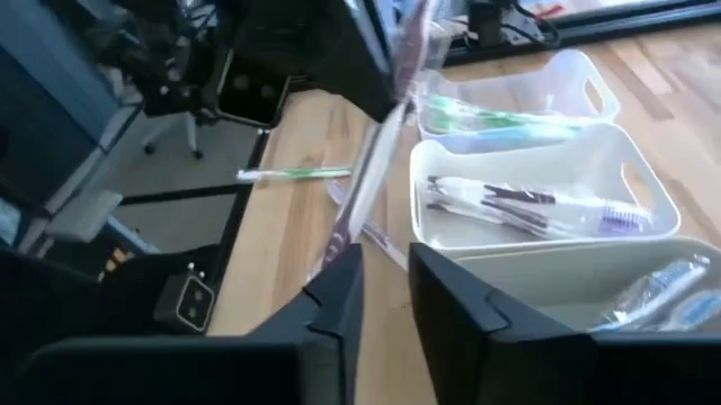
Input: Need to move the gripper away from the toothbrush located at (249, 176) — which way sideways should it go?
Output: Right
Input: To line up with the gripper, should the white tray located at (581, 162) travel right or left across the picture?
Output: Left
